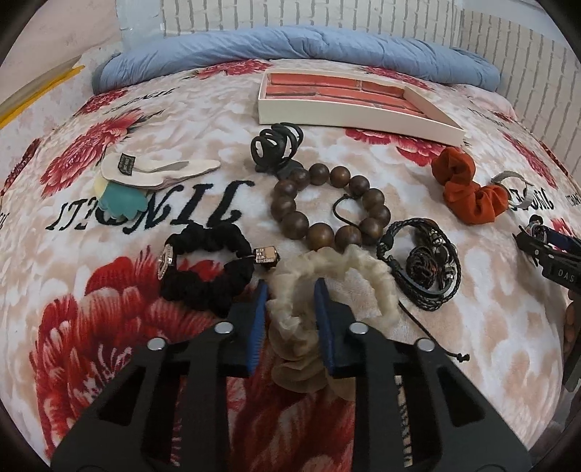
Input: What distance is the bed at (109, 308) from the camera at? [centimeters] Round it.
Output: Around 11 cm
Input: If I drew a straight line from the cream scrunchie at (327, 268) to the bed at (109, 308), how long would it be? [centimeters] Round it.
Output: Around 14 cm
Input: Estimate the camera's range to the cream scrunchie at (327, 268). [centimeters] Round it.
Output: Around 12 cm
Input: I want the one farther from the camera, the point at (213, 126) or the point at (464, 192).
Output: The point at (213, 126)
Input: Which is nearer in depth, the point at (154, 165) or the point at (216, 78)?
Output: The point at (154, 165)
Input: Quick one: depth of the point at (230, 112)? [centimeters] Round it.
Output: Around 28 cm
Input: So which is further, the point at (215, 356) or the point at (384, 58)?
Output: The point at (384, 58)
